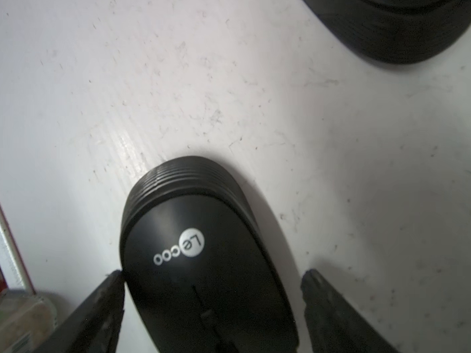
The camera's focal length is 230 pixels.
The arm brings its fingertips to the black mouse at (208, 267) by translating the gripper 0.003 m to the left, 0.016 m up and 0.006 m back.
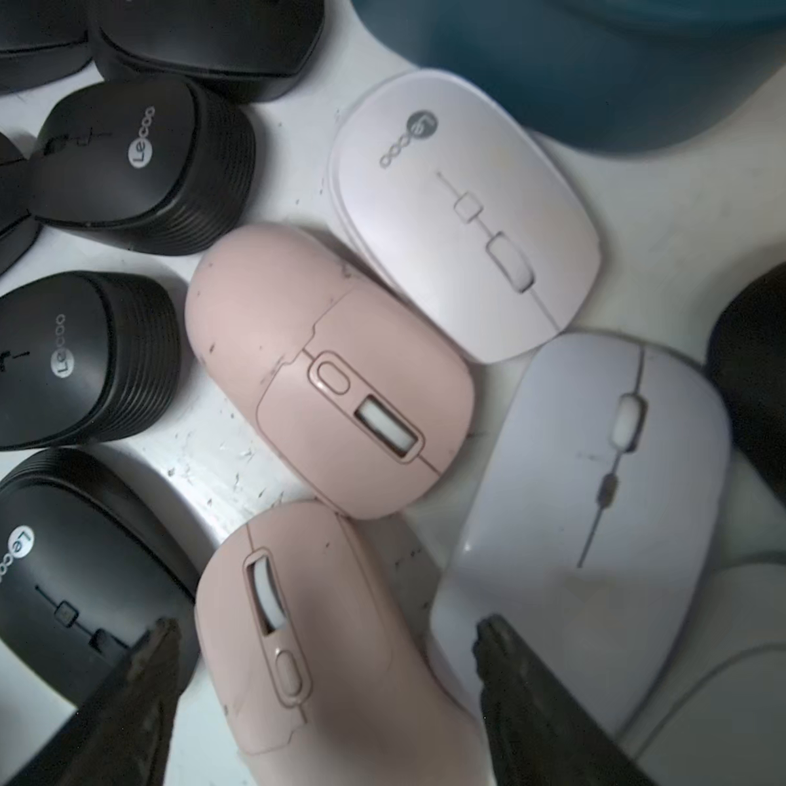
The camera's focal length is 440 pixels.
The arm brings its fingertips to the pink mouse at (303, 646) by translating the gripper 0.007 m to the left, 0.019 m down and 0.012 m forward.
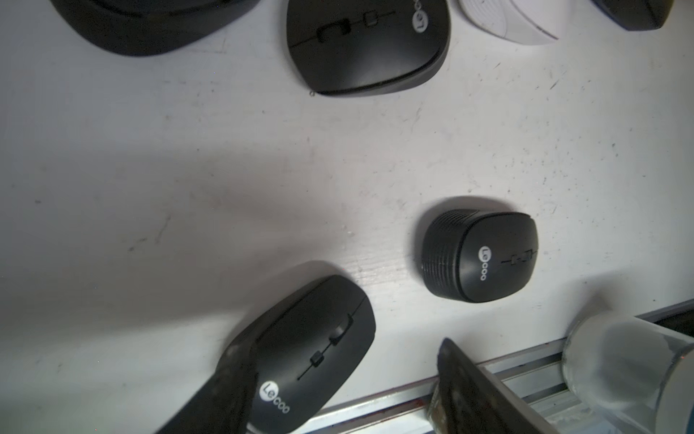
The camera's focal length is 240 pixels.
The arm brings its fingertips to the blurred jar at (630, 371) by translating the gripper 0.230 m to the right, 0.108 m down and 0.058 m forward.
